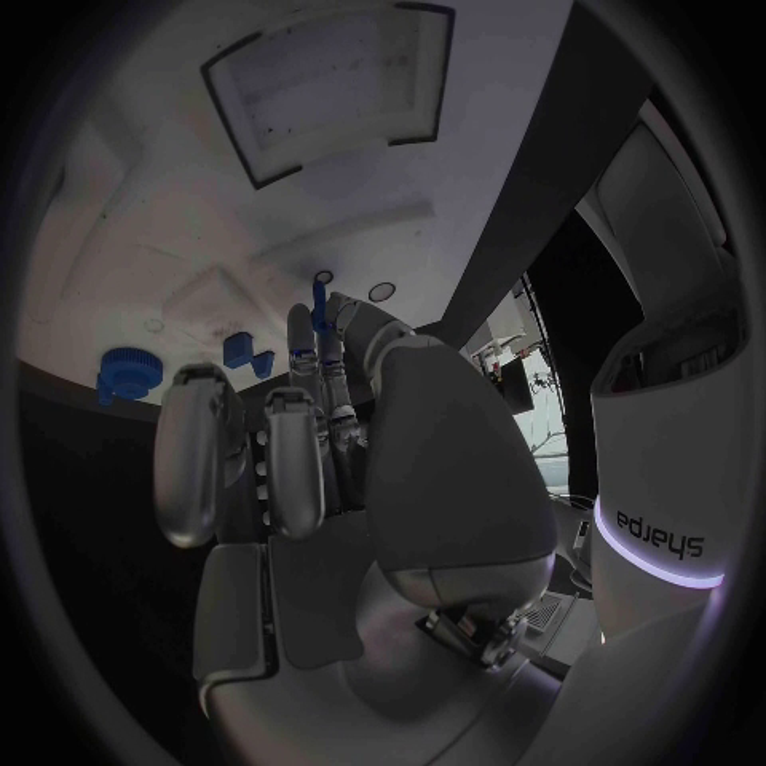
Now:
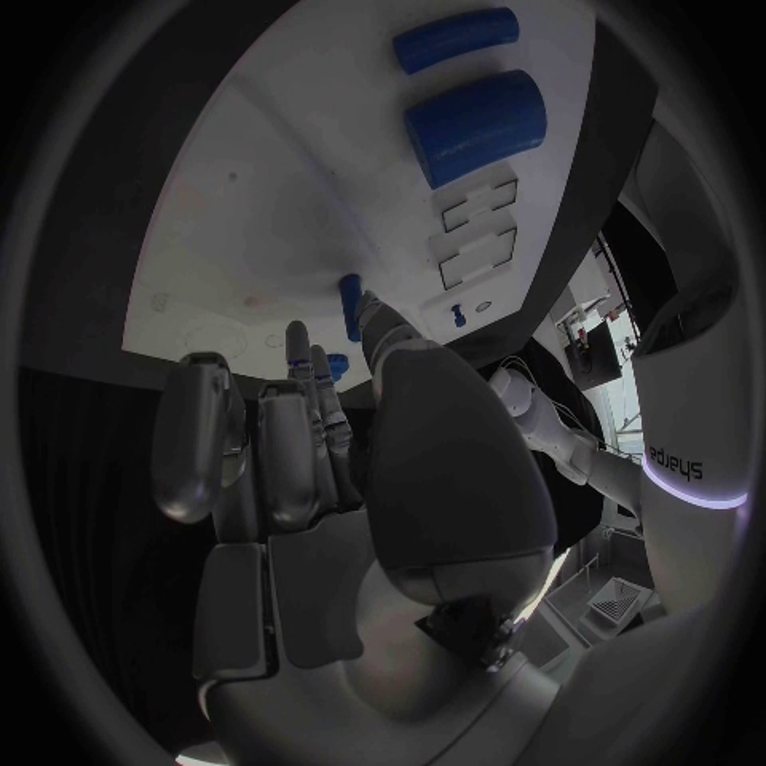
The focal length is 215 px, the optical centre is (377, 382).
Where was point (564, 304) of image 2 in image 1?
[480, 337]
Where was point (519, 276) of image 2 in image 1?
[447, 250]
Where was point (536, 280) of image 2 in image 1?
[471, 271]
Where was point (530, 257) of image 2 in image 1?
[471, 211]
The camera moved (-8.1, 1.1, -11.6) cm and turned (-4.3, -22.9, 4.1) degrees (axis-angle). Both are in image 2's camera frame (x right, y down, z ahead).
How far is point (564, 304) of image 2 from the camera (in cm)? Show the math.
In image 1: (480, 337)
Lens distortion: too large to triangulate
Depth by eye ≈ 120.0 cm
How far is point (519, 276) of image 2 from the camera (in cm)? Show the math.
In image 1: (447, 250)
Lens distortion: too large to triangulate
Depth by eye ≈ 22.8 cm
